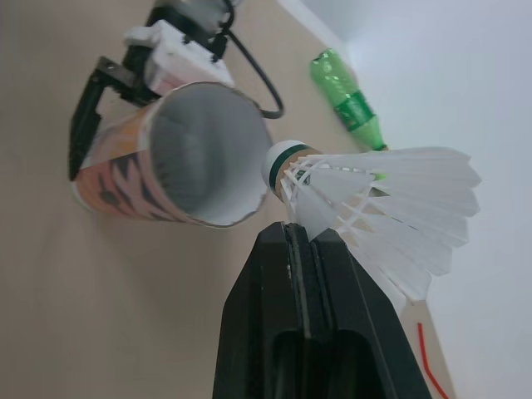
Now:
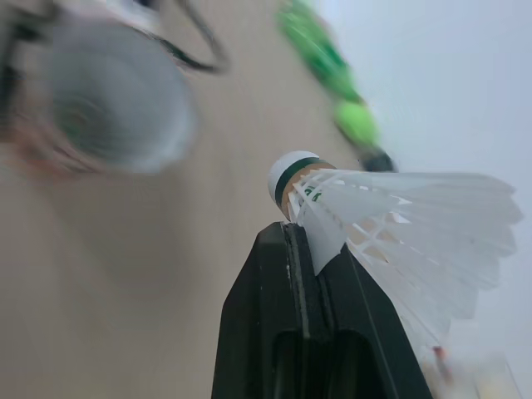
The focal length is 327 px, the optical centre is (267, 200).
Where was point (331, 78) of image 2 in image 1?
[357, 130]
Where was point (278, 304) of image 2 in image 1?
on the gripper
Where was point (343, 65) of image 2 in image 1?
[370, 118]
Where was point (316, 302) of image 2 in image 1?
on the gripper
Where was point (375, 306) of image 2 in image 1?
on the gripper
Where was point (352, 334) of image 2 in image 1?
on the gripper
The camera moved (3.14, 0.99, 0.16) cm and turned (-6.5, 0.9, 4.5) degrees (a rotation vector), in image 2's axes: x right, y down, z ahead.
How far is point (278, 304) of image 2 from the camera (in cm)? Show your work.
Match in image 1: it moves with the camera, so can't triangulate
Estimated depth ≈ 6.0 cm
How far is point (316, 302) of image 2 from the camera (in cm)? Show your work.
Match in image 1: it moves with the camera, so can't triangulate
Estimated depth ≈ 6.2 cm
